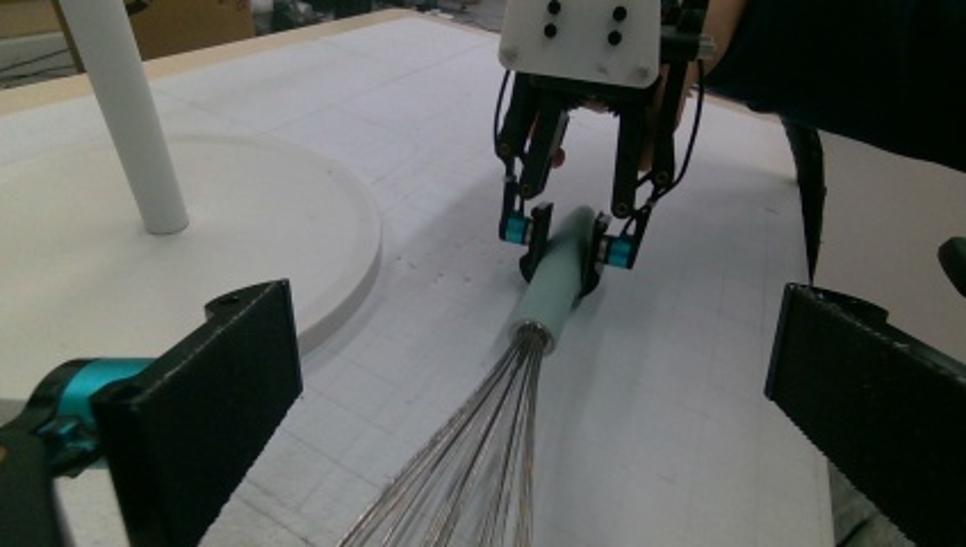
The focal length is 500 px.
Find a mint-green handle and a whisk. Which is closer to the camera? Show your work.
Mint-green handle: at (545, 306), depth ≈ 21.9 cm
Whisk: at (456, 497), depth ≈ 17.0 cm
Compare the depths: 17.0 < 21.9
Closer: whisk
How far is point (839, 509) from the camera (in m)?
0.195
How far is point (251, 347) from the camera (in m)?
0.077
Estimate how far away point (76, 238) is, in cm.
22.6
